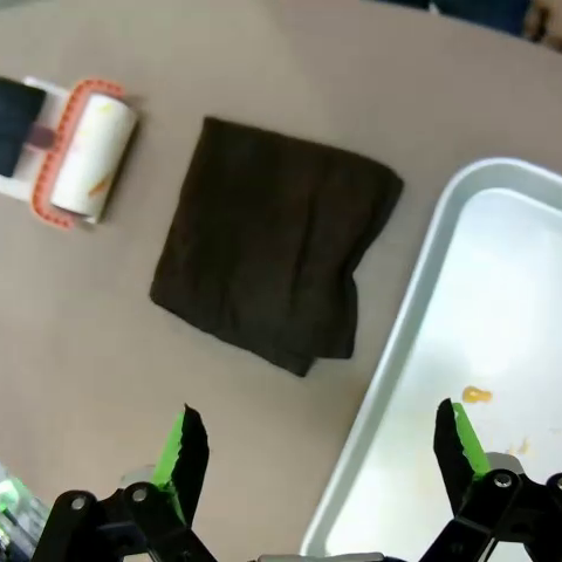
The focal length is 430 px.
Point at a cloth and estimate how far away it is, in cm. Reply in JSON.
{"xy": [274, 251], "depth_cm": 31.3}
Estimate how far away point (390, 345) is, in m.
0.273
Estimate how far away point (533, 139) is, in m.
0.282
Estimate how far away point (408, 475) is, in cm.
29.0
